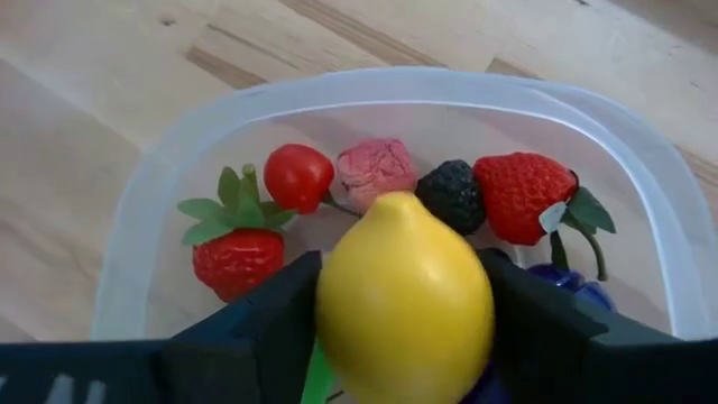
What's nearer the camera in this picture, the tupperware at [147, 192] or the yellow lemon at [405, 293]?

yellow lemon

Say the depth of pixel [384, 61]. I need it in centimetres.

15.8

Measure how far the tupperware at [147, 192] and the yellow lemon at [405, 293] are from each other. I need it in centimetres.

13.5

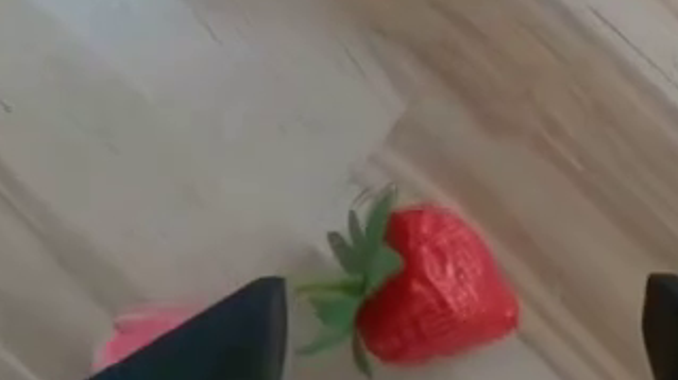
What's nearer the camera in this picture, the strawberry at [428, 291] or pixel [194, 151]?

strawberry at [428, 291]

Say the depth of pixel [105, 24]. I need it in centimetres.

16.7

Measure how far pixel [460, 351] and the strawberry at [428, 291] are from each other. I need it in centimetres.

2.0

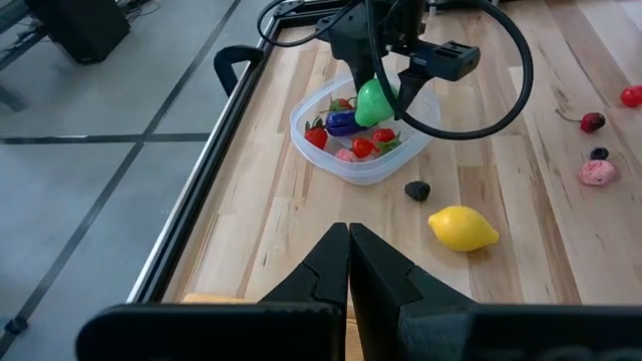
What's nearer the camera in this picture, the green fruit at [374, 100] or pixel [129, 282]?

green fruit at [374, 100]

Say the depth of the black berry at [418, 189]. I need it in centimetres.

36.9

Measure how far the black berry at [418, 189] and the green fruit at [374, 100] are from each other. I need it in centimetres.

11.7

